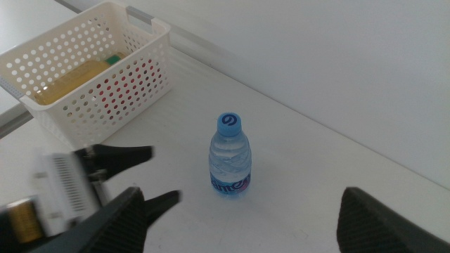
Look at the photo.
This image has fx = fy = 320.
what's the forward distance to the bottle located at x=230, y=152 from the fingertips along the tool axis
The bottle located at x=230, y=152: 28 cm.
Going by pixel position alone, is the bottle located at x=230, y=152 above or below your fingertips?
In the picture, the bottle located at x=230, y=152 is above the fingertips.
